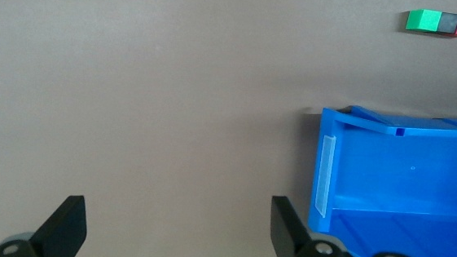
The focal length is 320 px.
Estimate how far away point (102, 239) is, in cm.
68.4
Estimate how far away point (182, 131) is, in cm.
63.4
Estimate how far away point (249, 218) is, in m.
0.665
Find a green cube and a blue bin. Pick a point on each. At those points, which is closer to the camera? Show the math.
Green cube: at (421, 19), depth ≈ 54.0 cm
Blue bin: at (385, 185), depth ≈ 64.2 cm
Compare the depths: 54.0 < 64.2
Answer: green cube
